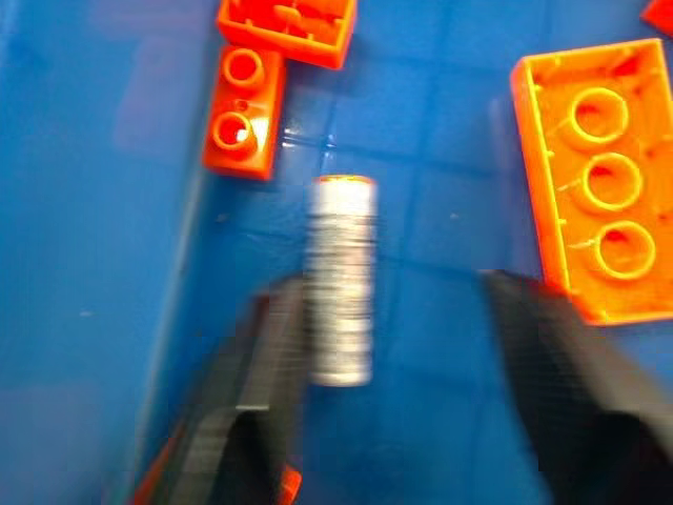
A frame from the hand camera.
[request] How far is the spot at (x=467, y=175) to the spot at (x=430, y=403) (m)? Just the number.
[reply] 0.066
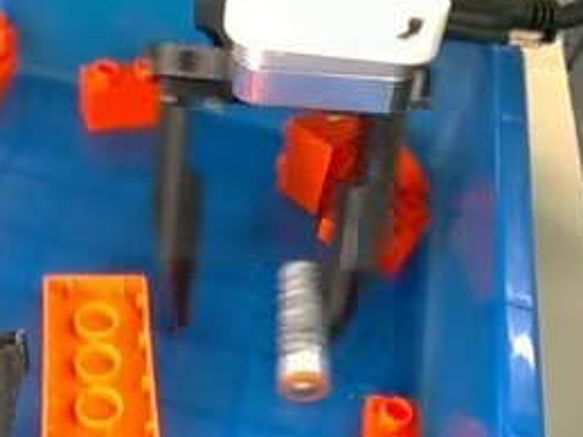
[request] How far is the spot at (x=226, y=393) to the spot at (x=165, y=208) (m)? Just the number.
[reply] 0.056
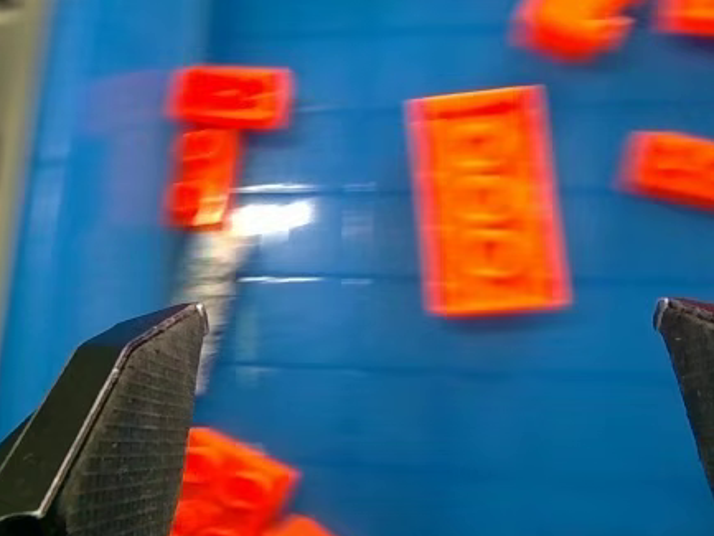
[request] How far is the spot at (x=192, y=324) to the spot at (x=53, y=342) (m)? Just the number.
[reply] 0.048
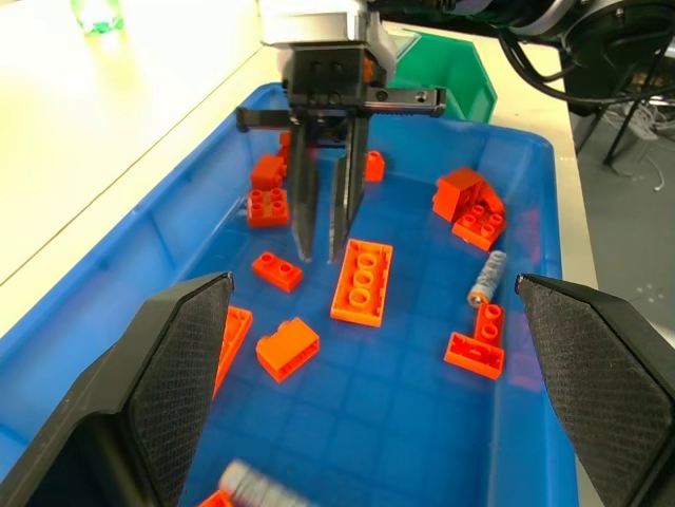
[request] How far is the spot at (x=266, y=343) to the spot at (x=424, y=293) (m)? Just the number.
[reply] 0.106
